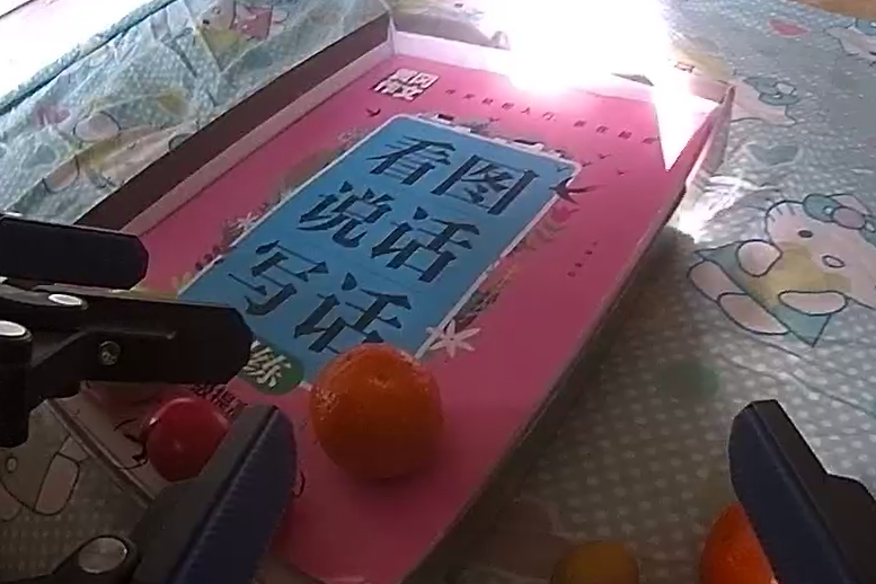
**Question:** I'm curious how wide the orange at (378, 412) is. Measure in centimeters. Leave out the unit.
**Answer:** 3.9

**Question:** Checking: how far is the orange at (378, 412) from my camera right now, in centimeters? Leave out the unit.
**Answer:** 19.0

